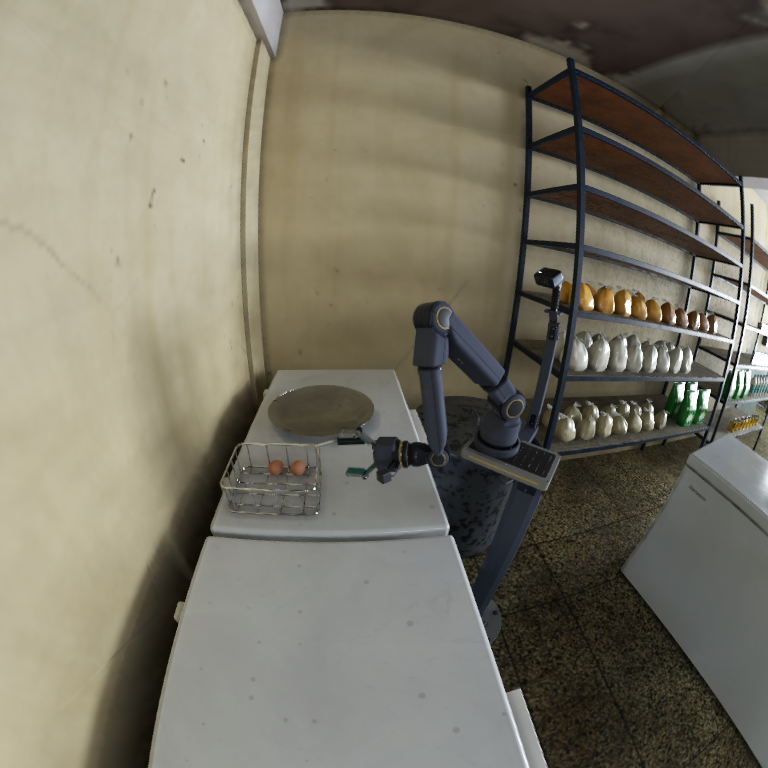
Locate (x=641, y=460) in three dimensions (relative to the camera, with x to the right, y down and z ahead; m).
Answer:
(2.364, 0.702, 2.354)

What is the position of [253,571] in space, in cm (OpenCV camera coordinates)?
(-28.7, 41.3, 61.3)

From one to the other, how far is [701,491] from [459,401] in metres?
1.35

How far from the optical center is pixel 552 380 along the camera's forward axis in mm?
2088

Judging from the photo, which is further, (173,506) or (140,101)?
(173,506)

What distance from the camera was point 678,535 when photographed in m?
1.02

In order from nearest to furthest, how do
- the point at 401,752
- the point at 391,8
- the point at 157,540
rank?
the point at 401,752 → the point at 157,540 → the point at 391,8

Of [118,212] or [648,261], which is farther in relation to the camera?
[648,261]

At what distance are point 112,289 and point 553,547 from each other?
7.369 feet

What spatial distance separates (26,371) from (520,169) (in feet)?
7.07

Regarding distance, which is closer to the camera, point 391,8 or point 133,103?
point 133,103

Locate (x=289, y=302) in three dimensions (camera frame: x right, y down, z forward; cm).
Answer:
(-50.9, -43.9, 170.4)

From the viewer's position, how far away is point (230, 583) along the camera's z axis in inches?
22.52

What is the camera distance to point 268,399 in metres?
1.37

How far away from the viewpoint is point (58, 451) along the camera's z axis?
1.178ft

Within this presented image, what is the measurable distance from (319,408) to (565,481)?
194.9cm

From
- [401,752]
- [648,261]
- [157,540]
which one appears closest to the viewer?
[401,752]

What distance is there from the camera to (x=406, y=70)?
1.22 m

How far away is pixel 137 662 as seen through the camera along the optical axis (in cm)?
40.3

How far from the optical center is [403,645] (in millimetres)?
483

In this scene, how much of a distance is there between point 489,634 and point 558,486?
1.34m

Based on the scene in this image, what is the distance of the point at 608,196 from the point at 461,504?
159.3 centimetres

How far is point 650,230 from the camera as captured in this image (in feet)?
5.02
